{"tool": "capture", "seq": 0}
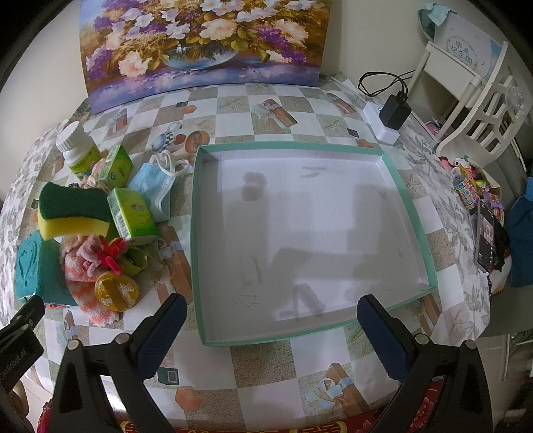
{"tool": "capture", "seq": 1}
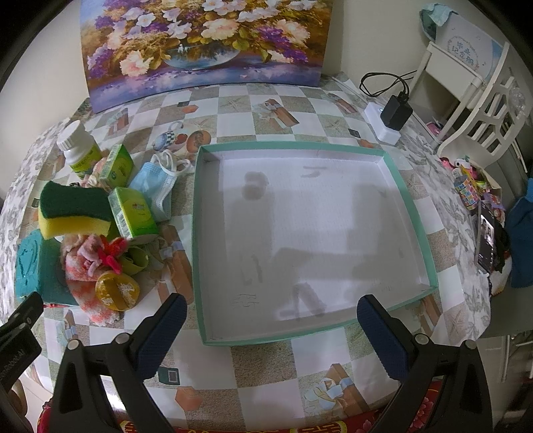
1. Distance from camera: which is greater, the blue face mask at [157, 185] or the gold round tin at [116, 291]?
the blue face mask
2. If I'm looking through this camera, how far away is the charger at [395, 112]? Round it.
11 inches
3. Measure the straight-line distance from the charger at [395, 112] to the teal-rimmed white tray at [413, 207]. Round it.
8 inches
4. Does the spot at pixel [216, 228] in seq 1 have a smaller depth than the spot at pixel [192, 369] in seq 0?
no
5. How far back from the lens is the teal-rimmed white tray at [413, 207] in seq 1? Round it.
10 inches
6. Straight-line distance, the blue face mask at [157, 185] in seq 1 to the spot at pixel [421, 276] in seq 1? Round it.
15 inches
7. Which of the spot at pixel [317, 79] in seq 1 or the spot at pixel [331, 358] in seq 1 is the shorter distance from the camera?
the spot at pixel [331, 358] in seq 1
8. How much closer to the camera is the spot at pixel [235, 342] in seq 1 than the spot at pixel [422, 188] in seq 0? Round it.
6 inches
